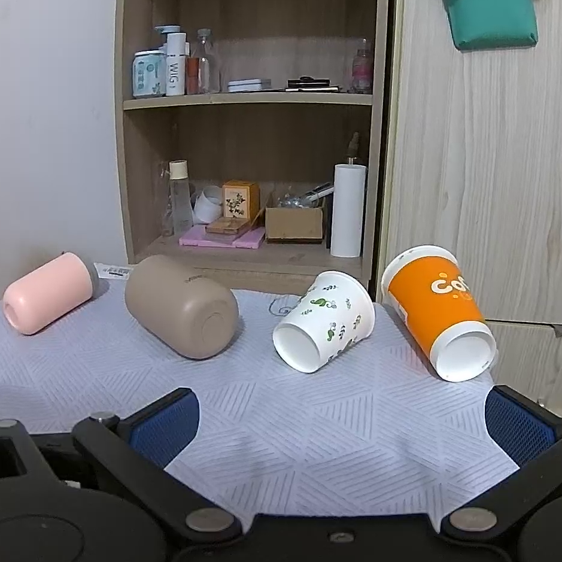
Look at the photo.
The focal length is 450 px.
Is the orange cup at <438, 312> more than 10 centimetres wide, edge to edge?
No
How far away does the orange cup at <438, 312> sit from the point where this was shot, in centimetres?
39.4 centimetres
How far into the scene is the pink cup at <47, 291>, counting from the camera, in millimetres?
407 millimetres
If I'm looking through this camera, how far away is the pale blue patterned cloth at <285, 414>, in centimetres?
34.1 centimetres
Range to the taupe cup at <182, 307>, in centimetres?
36.7 centimetres
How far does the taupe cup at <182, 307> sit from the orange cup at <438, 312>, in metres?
0.225 metres
